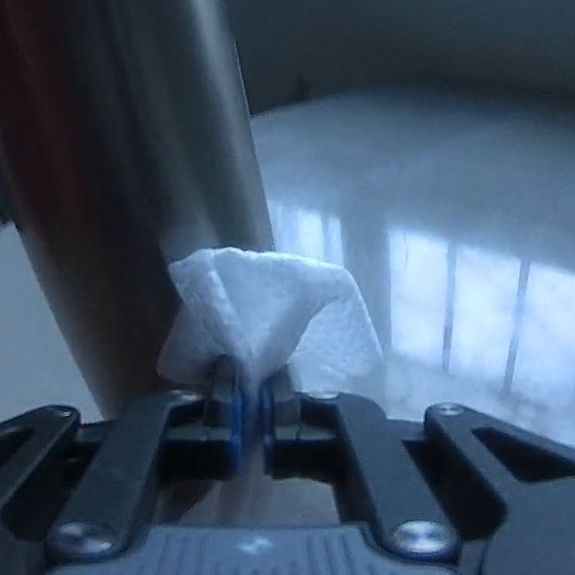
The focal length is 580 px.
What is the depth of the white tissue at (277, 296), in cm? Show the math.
Actual size ≈ 2.9 cm
Edge pixels: (268, 376), (283, 253)
Size in the image = √((283 - 268)² + (376 - 253)²) = 124 px
Distance = focal length · actual size / size in the image = 580 · 2.9 / 124 = 13.6 cm
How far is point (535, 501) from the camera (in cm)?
5.9
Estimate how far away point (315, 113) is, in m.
0.680
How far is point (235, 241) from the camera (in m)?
0.141
